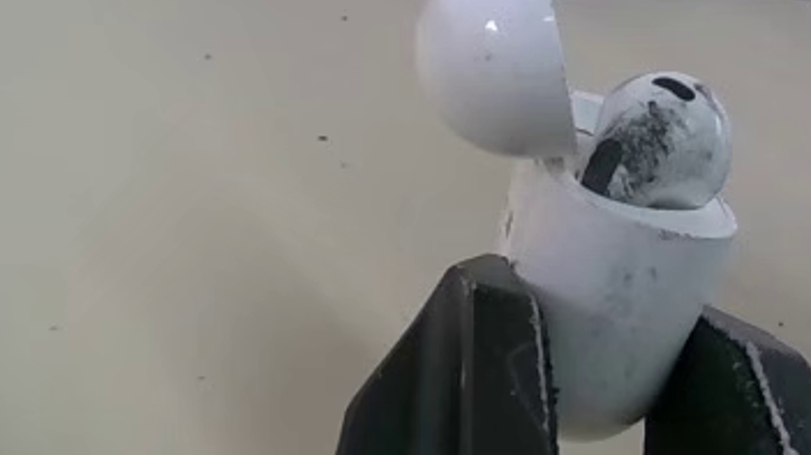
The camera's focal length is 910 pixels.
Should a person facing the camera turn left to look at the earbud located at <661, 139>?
yes

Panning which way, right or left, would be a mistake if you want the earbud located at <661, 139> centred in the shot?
left

